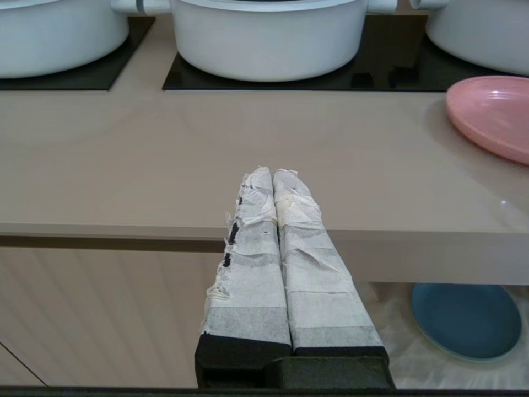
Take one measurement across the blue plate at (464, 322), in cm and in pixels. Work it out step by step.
Real size ~ 18.2 cm
Endpoints: (416, 321), (521, 324)
Apparent size = sqrt((521 - 416)**2 + (324 - 321)**2) = 105 px
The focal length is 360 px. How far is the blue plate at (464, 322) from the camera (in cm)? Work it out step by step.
Depth = focal length * real size / apparent size = 360 * 18.2 / 105 = 62.4 cm
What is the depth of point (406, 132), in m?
0.423
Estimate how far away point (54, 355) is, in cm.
46.0
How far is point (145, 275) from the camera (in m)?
0.351
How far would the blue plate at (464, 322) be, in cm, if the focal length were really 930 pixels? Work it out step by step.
Depth = focal length * real size / apparent size = 930 * 18.2 / 105 = 161.2 cm
